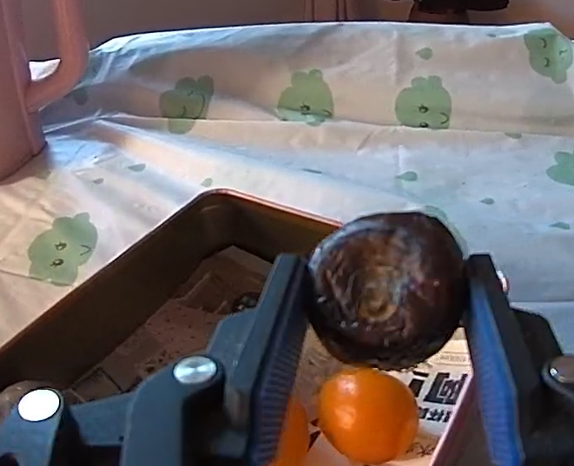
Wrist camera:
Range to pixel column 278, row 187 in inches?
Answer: 12.9
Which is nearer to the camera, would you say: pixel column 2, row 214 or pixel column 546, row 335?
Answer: pixel column 546, row 335
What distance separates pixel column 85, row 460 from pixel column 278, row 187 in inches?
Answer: 10.2
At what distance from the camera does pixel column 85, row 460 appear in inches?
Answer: 3.1
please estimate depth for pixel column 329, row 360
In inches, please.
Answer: 8.9
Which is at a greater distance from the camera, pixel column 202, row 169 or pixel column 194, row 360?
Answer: pixel column 202, row 169
